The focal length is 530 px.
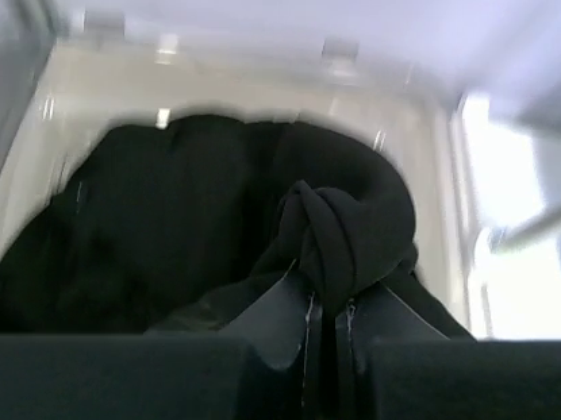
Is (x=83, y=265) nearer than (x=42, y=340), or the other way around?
(x=42, y=340)

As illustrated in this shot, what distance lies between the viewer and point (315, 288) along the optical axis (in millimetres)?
101

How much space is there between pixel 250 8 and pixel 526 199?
0.35m

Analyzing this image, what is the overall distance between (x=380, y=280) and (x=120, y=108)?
48.6cm

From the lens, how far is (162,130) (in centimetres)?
48.0

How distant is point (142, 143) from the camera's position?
1.510ft

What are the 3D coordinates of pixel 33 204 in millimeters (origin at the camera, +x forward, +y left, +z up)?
(499, 220, 6)

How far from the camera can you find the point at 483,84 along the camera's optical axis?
1.822ft

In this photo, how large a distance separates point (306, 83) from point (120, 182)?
0.22 meters

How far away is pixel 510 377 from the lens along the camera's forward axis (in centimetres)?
3.3

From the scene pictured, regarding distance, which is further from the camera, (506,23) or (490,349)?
(506,23)

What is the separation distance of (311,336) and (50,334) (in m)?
0.36

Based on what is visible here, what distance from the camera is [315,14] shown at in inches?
19.58

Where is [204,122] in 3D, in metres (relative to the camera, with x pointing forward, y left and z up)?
(0.498, 0.069, 0.083)

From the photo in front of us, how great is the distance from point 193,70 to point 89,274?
0.25 m

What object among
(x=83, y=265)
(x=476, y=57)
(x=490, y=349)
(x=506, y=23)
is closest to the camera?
(x=490, y=349)

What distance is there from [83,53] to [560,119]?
0.53m

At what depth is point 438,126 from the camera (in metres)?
0.57

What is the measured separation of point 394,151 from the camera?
54.6 centimetres

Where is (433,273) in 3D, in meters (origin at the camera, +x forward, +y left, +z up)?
(0.508, -0.150, -0.062)

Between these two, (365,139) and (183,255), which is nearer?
(183,255)

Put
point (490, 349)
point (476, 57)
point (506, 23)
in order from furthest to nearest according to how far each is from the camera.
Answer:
point (476, 57), point (506, 23), point (490, 349)

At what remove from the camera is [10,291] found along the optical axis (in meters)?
0.39
